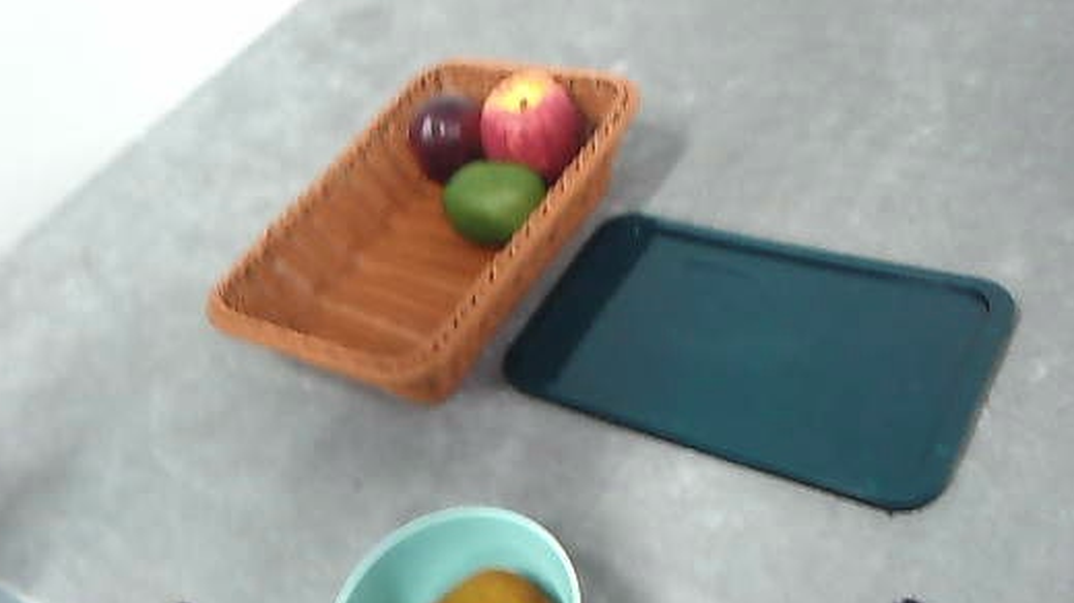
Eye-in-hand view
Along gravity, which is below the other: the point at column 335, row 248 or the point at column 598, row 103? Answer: point at column 335, row 248
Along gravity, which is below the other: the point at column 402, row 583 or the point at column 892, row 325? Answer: point at column 892, row 325
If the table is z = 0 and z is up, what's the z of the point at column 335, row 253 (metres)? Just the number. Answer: 0.026
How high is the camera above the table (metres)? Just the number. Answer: 0.422
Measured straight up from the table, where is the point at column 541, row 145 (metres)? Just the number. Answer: 0.061
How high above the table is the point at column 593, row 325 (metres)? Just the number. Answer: 0.000
